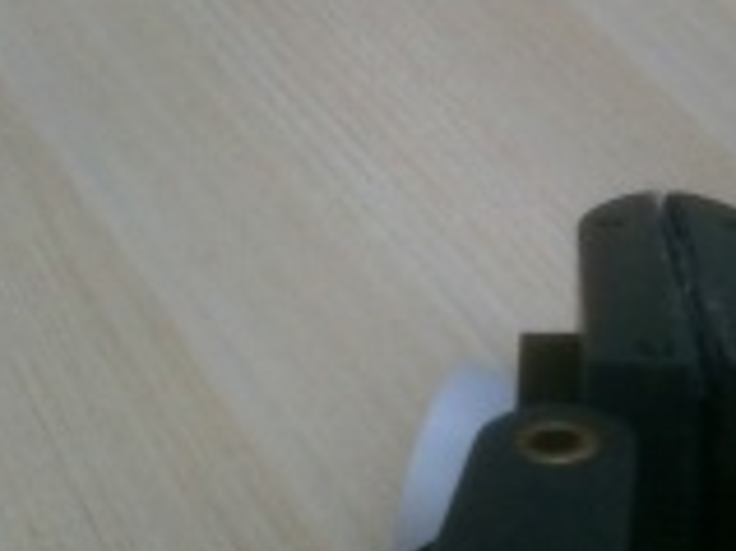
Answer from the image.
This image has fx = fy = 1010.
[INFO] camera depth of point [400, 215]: 15 centimetres
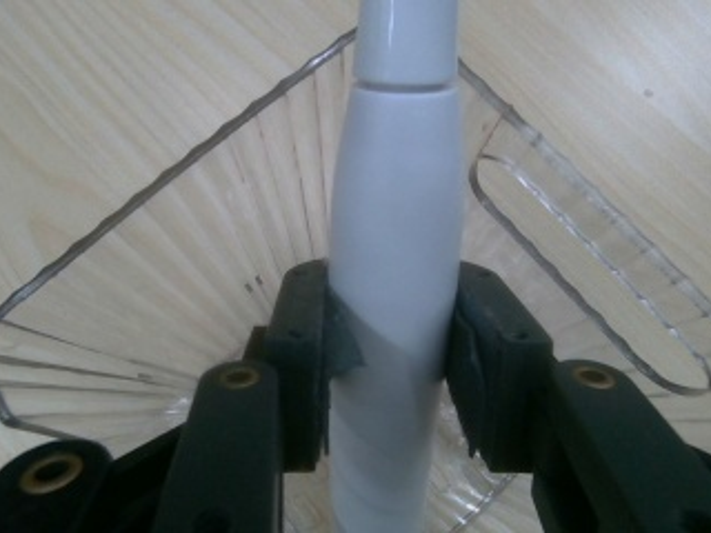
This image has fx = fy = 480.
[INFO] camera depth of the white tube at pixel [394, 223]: 8 centimetres
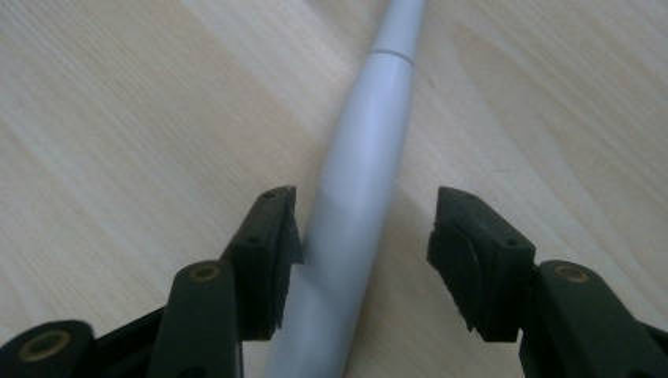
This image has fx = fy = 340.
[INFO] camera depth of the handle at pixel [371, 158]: 11 centimetres
